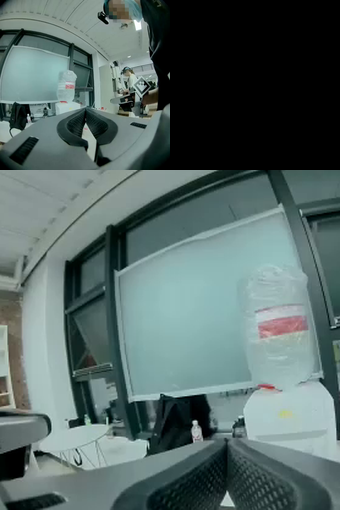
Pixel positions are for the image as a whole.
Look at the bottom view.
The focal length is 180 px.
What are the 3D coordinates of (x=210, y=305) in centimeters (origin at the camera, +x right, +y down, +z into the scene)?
(32.6, -28.9, 148.0)

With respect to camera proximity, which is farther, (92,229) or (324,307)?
(92,229)

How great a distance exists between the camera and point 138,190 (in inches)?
67.02

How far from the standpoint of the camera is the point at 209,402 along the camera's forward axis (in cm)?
159.4

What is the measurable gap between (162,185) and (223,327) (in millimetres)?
1598

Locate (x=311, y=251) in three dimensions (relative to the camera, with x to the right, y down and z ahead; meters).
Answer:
(0.911, -0.629, 0.937)

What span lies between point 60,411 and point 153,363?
1559 mm

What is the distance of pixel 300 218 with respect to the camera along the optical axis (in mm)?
966

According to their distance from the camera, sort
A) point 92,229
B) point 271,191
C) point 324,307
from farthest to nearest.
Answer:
1. point 92,229
2. point 271,191
3. point 324,307

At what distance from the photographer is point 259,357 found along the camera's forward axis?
25.17 inches

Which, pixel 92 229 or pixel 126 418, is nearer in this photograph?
pixel 126 418

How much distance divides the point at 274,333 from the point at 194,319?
3.288ft

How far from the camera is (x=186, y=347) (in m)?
1.612

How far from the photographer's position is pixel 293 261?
3.552 ft

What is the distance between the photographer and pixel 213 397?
61.73 inches

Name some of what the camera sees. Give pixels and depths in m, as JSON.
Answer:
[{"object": "dispenser", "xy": [291, 411], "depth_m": 0.518}]

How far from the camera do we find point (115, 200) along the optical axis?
1814 mm

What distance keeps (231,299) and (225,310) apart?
0.101 meters
